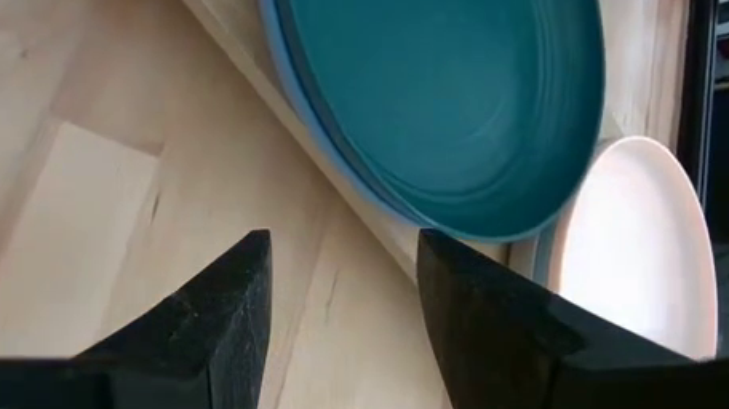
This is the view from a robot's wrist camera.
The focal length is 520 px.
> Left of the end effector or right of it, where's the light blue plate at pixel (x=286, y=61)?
left
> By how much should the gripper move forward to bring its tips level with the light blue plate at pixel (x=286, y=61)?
around 0.068 metres
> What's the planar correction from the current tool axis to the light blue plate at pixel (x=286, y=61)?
left by 0.016 metres; up by 0.027 metres
